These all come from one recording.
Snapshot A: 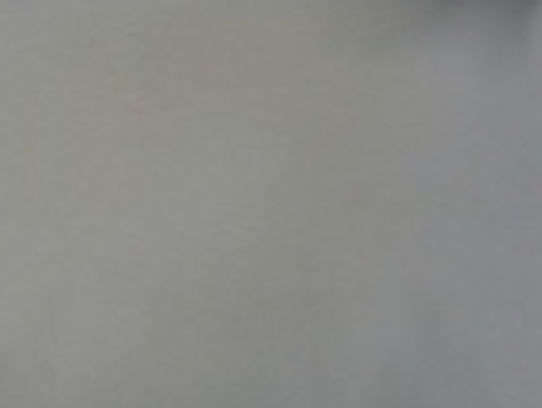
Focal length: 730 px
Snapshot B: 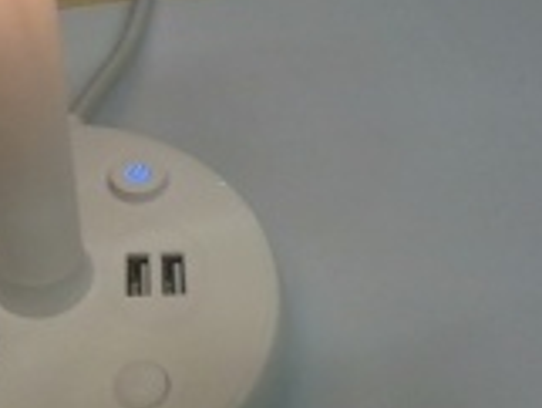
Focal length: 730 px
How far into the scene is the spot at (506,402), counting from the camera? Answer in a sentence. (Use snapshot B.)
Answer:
The spot at (506,402) sits about 20.1 cm away.
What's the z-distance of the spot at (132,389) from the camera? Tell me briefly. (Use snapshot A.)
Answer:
Maybe 18.3 cm.
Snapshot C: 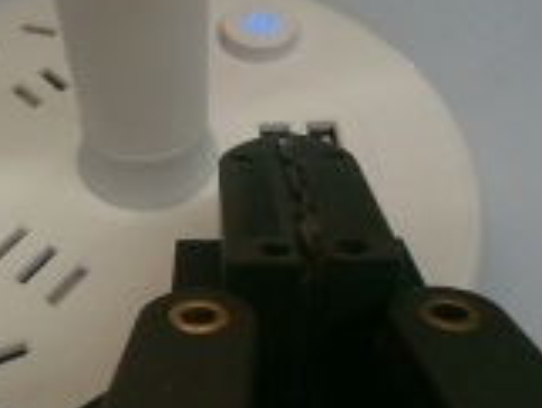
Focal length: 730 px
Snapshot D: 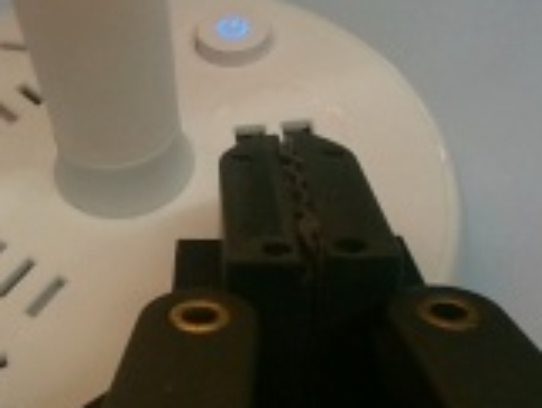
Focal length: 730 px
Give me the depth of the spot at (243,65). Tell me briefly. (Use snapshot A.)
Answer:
Looks like 28.8 cm.
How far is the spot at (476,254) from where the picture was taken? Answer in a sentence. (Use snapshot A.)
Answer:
The spot at (476,254) sits about 22.4 cm away.
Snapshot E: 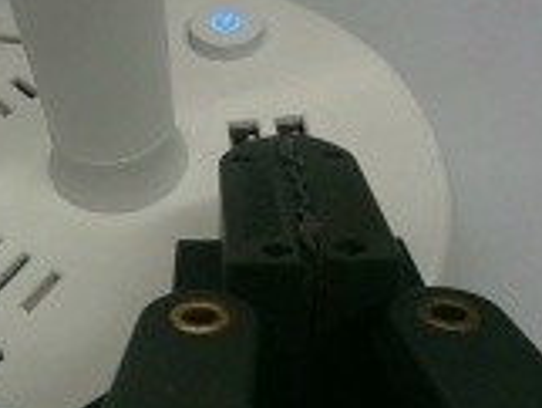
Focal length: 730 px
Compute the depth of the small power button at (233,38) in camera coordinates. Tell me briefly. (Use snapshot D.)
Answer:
Looks like 14.8 cm.
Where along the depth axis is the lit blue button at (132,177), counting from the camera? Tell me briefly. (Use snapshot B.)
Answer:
Maybe 19.8 cm.
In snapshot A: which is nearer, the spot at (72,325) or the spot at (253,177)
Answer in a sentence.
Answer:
The spot at (72,325) is in front.
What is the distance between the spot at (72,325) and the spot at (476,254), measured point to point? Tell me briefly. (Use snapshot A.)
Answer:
Looks like 11.9 cm.
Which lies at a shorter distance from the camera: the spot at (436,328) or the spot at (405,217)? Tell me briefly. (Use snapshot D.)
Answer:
The spot at (436,328), by the look of it.
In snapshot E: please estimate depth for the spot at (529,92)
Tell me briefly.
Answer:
About 18.7 cm.
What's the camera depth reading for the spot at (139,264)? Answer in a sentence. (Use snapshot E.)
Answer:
The spot at (139,264) sits about 11.5 cm away.
